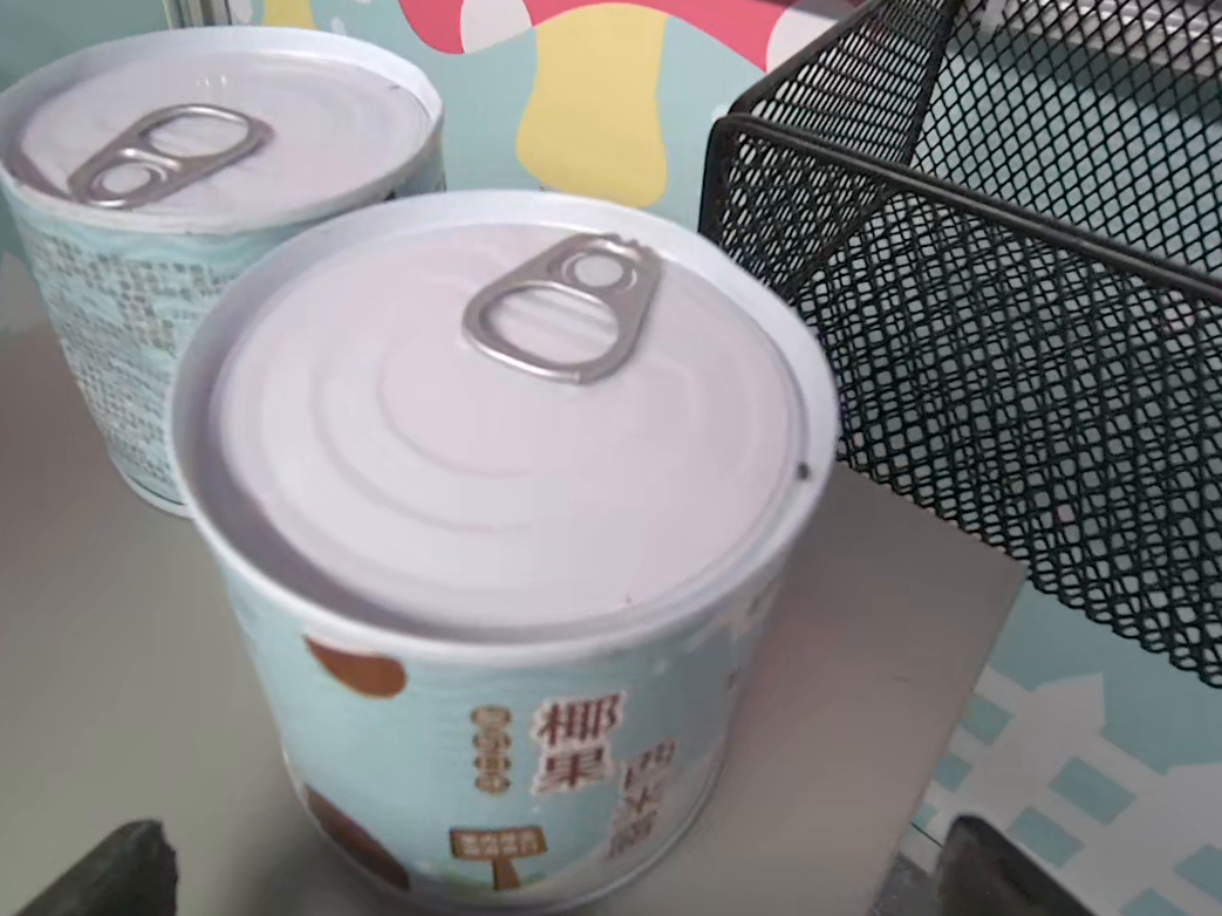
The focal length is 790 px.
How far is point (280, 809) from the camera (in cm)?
11.6
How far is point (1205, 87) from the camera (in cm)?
23.9
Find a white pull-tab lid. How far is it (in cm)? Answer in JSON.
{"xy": [513, 474], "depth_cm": 8.3}
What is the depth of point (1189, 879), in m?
0.389
